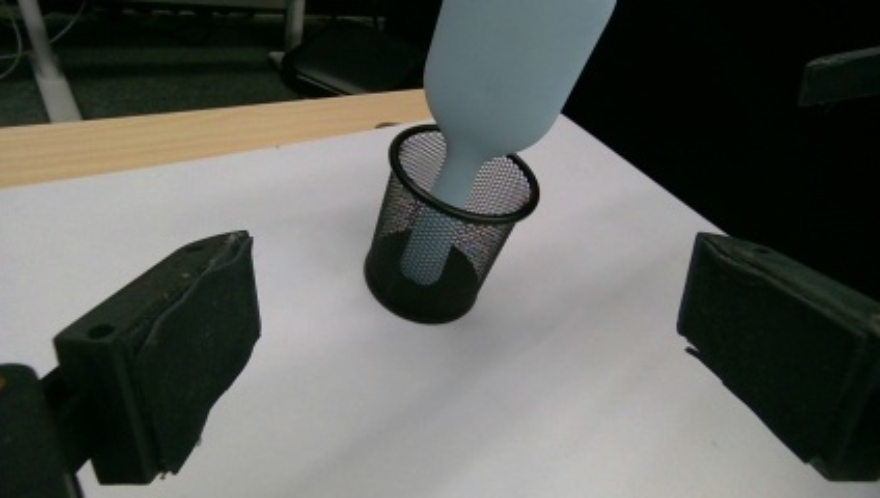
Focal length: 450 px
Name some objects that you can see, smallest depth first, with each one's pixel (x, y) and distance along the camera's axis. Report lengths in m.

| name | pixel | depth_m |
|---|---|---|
| light blue spatula | [499, 73] | 0.210 |
| black mesh pen holder | [428, 260] | 0.261 |
| black chair | [387, 52] | 1.131 |

